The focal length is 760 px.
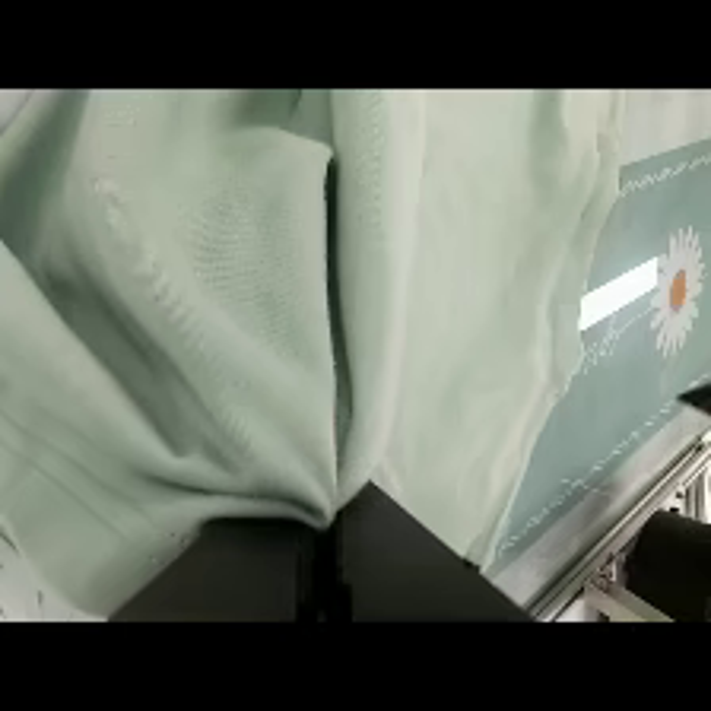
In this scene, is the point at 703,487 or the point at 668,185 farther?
the point at 703,487

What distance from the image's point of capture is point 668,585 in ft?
2.189

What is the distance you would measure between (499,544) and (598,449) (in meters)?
0.148

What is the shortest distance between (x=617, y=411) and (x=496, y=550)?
0.189 m

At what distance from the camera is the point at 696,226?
2.296 ft

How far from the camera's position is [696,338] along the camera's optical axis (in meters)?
0.750

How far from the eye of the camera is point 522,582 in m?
0.576

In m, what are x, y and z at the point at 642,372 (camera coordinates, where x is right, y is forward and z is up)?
(0.274, 0.671, -0.004)

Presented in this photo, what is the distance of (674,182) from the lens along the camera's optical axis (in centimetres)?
64.8

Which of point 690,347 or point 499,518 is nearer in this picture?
point 499,518

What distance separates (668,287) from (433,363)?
13.50 inches

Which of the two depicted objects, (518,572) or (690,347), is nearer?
(518,572)

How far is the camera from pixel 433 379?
1.471 feet

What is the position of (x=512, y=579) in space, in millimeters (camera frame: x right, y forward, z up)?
(134, 565, -157)

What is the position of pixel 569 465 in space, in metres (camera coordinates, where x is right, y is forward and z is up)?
(0.187, 0.599, -0.076)

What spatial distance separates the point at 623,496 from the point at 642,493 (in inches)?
1.75

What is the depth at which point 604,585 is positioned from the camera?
66.3cm

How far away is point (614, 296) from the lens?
0.605m

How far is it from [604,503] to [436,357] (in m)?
0.305

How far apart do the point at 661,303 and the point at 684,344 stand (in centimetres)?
8.1

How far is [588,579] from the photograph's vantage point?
2.141ft
